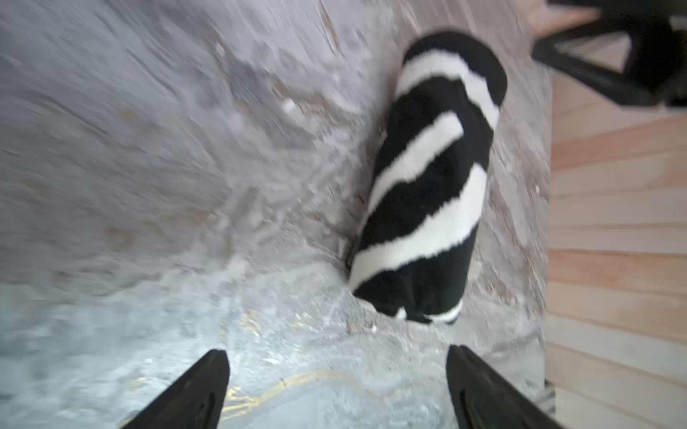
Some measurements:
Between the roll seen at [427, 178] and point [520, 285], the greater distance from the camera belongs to point [520, 285].
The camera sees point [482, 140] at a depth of 0.226 metres.
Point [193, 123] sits 0.173 metres from the camera.
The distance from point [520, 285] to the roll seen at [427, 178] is 0.369 metres.
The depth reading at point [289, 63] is 0.212 metres.
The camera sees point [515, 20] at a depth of 0.451 metres.
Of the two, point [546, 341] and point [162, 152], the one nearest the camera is point [162, 152].
